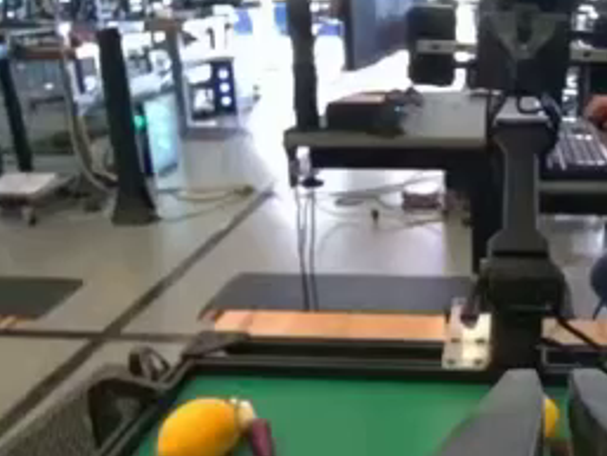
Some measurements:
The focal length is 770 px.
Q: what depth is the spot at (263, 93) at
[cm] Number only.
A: 571.6
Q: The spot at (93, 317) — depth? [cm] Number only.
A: 307.9
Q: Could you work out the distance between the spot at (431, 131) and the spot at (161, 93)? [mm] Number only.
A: 3389
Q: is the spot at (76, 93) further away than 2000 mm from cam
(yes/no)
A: yes
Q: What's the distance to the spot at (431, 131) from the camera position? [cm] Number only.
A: 139.1
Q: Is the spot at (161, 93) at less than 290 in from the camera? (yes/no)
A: yes
